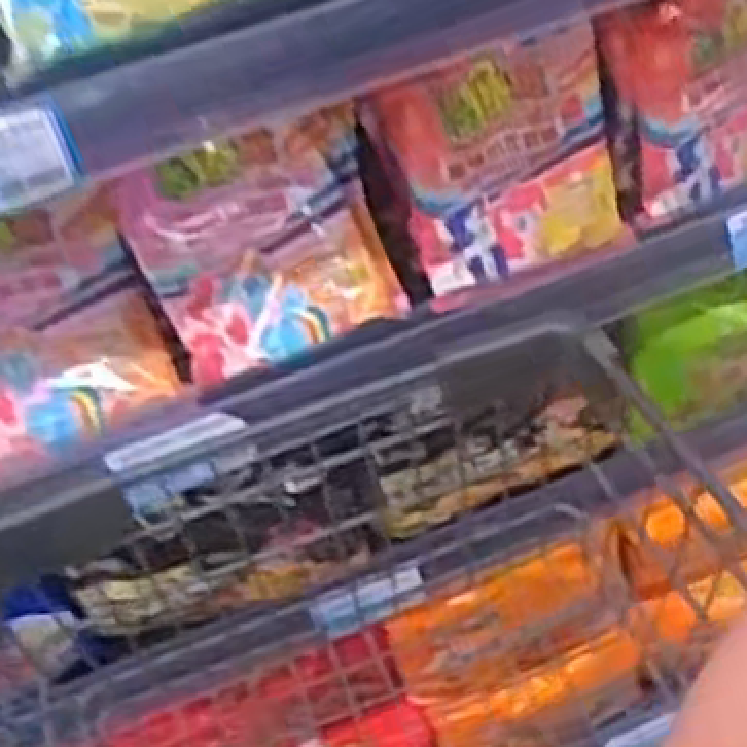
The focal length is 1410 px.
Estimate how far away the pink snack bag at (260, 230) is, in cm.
79.4
